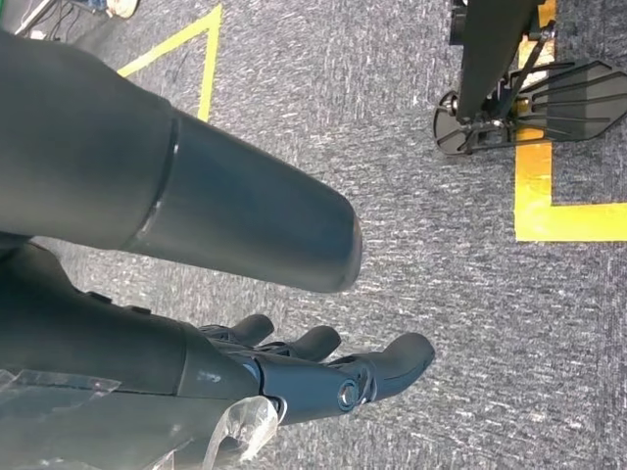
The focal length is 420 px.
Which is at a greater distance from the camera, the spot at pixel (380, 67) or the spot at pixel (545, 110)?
The spot at pixel (380, 67), by depth.
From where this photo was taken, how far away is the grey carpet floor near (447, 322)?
The camera is 265 millimetres from the grey carpet floor near (447, 322).
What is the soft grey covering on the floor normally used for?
It is normally used to cover a floor and make it softer and quieter to walk on.
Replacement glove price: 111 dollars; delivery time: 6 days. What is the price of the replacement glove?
The replacement glove costs 111 dollars.
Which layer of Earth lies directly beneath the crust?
The mantle
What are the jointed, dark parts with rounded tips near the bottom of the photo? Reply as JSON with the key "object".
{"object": "robot fingers"}
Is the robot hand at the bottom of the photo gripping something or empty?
Empty
